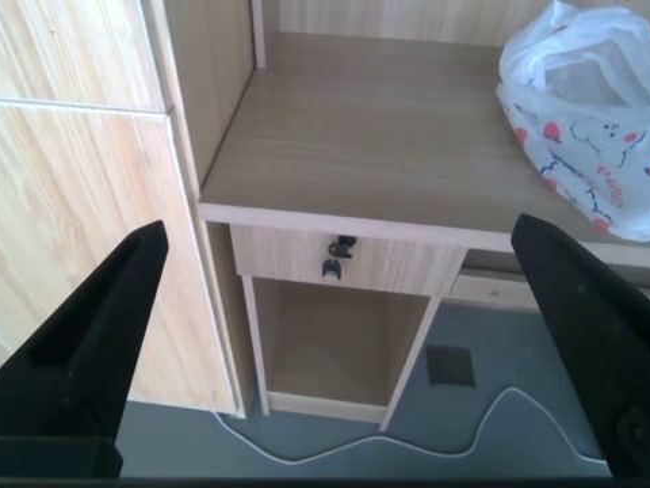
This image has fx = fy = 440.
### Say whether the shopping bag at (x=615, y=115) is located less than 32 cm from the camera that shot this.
no

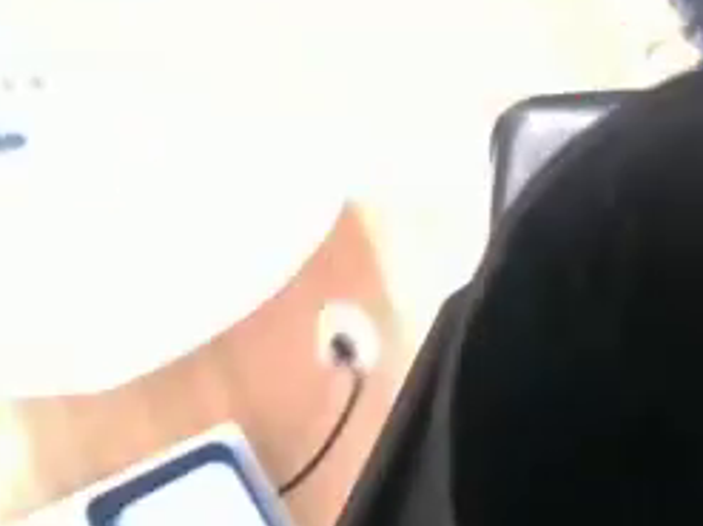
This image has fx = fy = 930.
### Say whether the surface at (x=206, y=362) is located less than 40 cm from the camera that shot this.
no

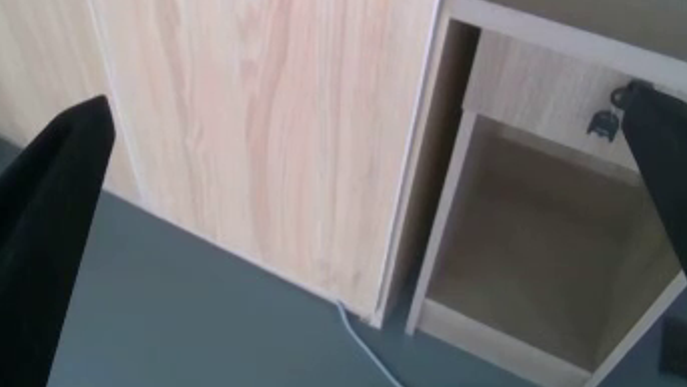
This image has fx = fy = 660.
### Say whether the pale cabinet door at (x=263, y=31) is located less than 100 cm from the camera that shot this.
yes

